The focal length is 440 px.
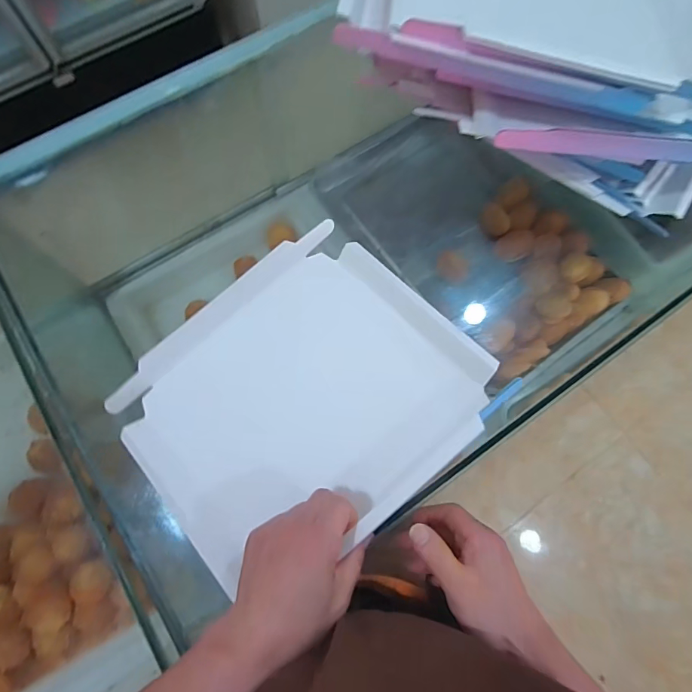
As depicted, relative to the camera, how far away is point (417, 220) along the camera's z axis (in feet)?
3.169

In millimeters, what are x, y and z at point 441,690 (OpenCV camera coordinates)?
(59, 212, 271)

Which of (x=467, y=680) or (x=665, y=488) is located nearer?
(x=467, y=680)

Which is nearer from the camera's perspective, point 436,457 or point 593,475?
point 436,457

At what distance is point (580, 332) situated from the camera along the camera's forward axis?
83.8 centimetres

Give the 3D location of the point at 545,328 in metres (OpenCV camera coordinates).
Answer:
(0.372, -0.033, 0.820)

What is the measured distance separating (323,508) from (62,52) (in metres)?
1.814

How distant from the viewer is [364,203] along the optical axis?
0.965 m

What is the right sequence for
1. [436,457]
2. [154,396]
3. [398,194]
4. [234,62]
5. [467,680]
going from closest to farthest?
[467,680], [436,457], [154,396], [234,62], [398,194]

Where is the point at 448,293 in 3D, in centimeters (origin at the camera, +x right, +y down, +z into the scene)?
(20.6, -10.5, 88.1)

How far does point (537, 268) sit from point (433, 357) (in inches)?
20.47

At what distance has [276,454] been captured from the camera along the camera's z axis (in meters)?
0.465

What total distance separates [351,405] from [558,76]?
1.284ft

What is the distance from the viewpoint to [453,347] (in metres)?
0.440

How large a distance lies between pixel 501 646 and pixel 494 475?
1172 mm

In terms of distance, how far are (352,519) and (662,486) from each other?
5.081 feet

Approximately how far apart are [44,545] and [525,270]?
924mm

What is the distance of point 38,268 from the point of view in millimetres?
738

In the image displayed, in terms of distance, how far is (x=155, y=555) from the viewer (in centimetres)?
44.0

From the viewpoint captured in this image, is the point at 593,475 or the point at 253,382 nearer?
the point at 253,382

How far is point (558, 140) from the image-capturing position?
0.523 m

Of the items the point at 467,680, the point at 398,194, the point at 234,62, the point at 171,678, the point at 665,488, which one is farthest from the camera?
the point at 665,488

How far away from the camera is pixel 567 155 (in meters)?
0.541
